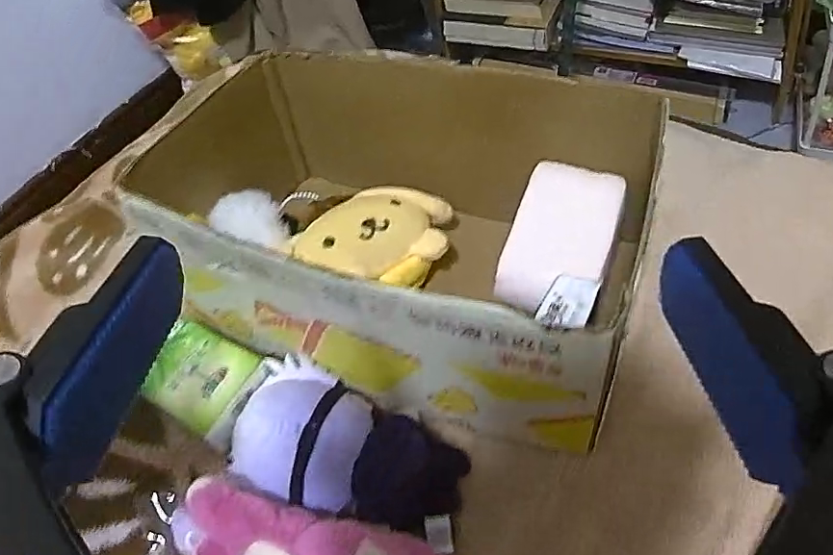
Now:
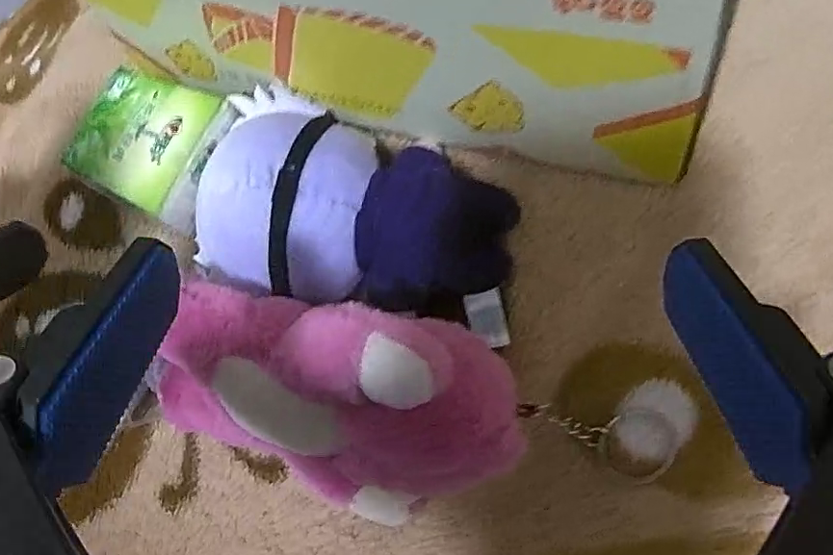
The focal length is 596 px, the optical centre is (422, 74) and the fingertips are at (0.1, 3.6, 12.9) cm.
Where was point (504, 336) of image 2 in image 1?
[449, 547]
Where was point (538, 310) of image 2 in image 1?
[476, 531]
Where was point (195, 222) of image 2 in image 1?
[231, 443]
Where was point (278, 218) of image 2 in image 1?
[301, 457]
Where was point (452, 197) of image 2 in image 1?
[421, 456]
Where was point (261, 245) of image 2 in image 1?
[286, 473]
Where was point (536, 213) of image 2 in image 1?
[482, 467]
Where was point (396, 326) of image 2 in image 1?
[375, 535]
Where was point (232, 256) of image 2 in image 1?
[263, 476]
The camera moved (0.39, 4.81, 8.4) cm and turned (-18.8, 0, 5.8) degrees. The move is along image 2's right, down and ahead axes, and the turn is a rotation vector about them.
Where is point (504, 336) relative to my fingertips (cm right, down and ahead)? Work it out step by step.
In image 1: (449, 547)
Lens distortion: too large to triangulate
Depth by eye ≈ 16.9 cm
Right of the camera ≈ 2.5 cm
Down from the camera ≈ 8.0 cm
Offset = (right, down, depth) - fingertips = (2.5, 8.0, 16.9) - (0.1, 3.6, 12.9) = (2.4, 4.4, 4.0) cm
Is that point where the fingertips would close? no
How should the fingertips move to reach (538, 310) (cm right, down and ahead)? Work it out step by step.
In image 1: (476, 531)
Lens distortion: too large to triangulate
Depth by eye ≈ 17.7 cm
Right of the camera ≈ 3.7 cm
Down from the camera ≈ 7.5 cm
Offset = (right, down, depth) - fingertips = (3.7, 7.5, 17.7) - (0.1, 3.6, 12.9) = (3.6, 3.9, 4.8) cm
Is that point where the fingertips would close? no
